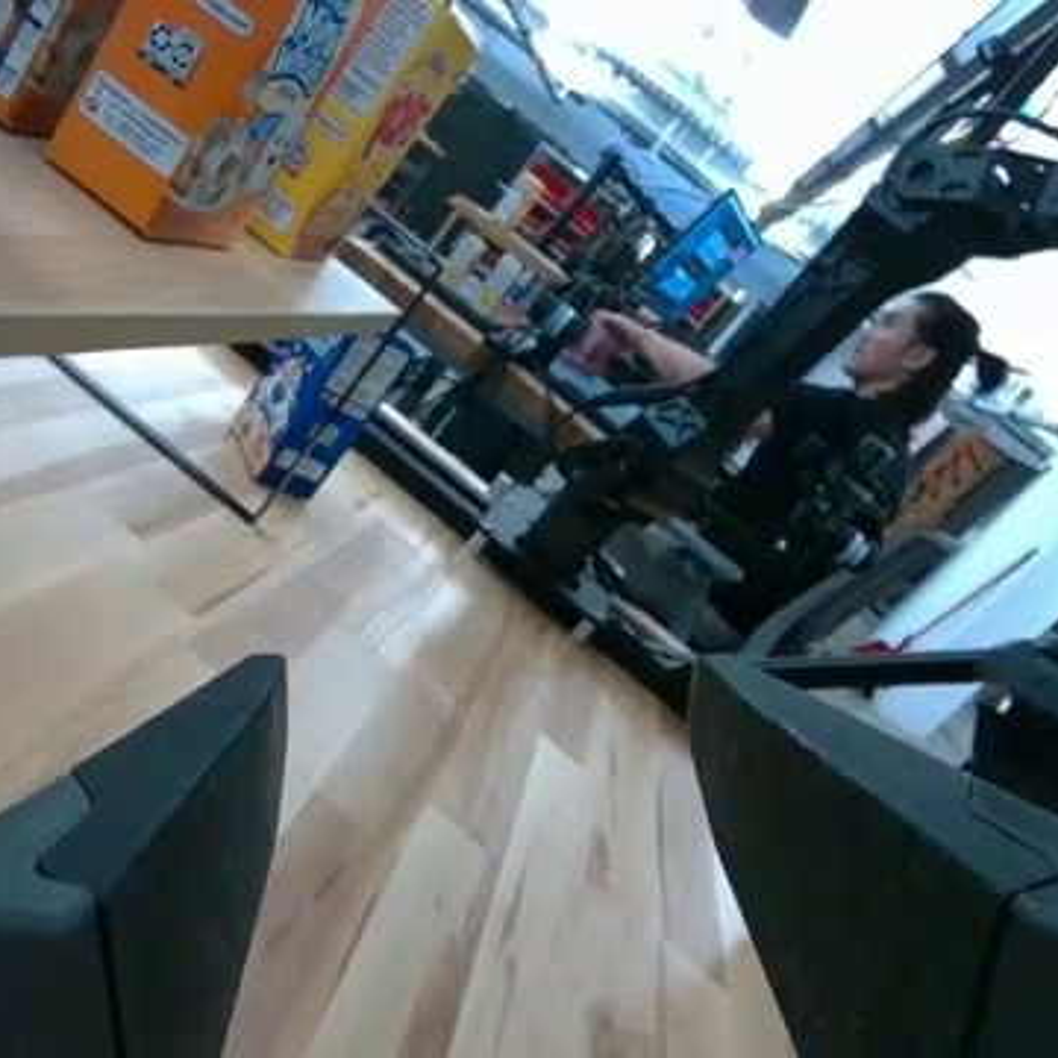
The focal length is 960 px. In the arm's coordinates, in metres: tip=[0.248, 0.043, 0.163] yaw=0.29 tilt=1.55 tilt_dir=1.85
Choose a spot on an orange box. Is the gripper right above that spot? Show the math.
Orange box: pixel (45, 48)
Going straight down, the gripper lands: below the image
Gap right in the image ~ -0.152 m
Gap up in the image ~ 0.222 m
Image right, in the arm's axes = (cos(yaw), sin(yaw)) = (cos(0.29), sin(0.29)) = (0.958, 0.286)
Image up, in the arm's axes = (-sin(yaw), cos(yaw)) = (-0.286, 0.958)
Move = gap right * image right + gap up * image up = -0.152 * (0.958, 0.286) + 0.222 * (-0.286, 0.958) = (-0.209, 0.169) m
New position = tip + move = (0.248, 0.043) + (-0.209, 0.169) = (0.039, 0.212) m
Length of the move = sqrt((-0.209)**2 + 0.169**2) = 0.269 m
Lined up (within 0.02 m)? 0.269 >= 0.02, so no
